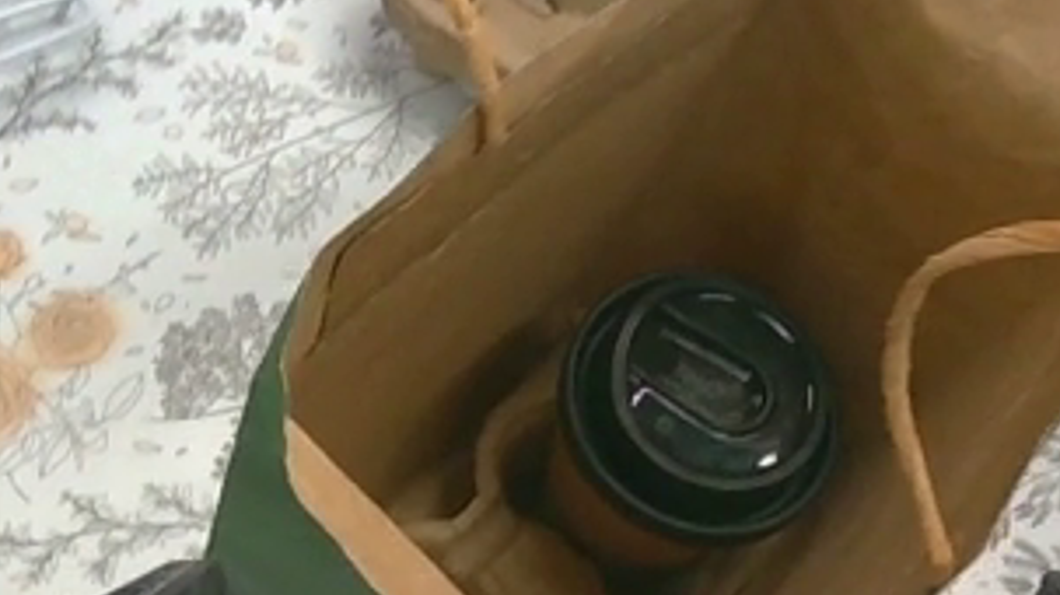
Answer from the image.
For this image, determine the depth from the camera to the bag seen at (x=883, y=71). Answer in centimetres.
36.2 centimetres.
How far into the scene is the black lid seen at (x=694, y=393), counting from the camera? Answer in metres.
0.405 metres.
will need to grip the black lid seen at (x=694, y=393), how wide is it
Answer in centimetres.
8.6 centimetres.
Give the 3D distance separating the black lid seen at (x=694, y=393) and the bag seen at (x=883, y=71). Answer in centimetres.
10.6 centimetres.
